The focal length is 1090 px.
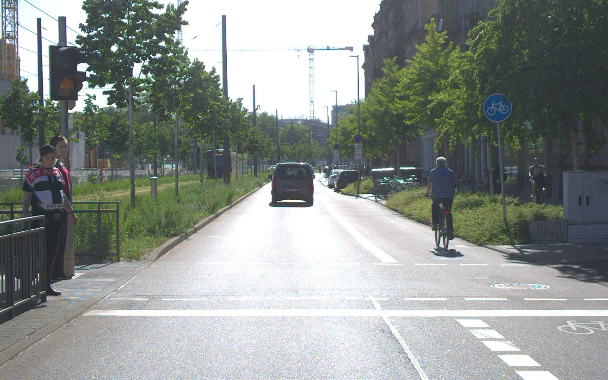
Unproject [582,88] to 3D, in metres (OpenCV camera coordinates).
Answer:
(5.83, -2.01, 22.52)

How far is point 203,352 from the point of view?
8977 mm

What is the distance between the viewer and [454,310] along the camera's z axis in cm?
1182

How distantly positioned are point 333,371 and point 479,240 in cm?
1599

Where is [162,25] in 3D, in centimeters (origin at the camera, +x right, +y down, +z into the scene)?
(-311, -357, 2422)

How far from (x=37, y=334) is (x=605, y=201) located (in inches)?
595

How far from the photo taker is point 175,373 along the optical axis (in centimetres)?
810

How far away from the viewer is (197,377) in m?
7.89

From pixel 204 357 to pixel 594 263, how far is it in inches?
405

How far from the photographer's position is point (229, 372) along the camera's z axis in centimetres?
806

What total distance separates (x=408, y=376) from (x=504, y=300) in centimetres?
495

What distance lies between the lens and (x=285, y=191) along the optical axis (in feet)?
150

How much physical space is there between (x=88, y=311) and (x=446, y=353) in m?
4.41

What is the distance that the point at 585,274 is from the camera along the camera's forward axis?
52.8ft

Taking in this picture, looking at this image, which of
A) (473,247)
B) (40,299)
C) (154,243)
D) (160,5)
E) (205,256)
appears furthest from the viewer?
(160,5)

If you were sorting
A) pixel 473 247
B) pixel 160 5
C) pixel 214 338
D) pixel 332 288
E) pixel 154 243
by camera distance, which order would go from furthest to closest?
pixel 160 5
pixel 473 247
pixel 154 243
pixel 332 288
pixel 214 338

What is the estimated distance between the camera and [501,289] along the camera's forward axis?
13.9 m

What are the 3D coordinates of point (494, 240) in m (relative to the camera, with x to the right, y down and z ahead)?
(4.00, 1.12, 22.51)

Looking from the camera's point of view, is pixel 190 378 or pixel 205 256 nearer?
pixel 190 378

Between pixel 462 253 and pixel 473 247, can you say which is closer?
pixel 462 253

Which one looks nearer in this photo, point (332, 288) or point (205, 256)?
point (332, 288)

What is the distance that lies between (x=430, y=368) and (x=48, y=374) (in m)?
2.86

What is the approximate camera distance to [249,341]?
955cm
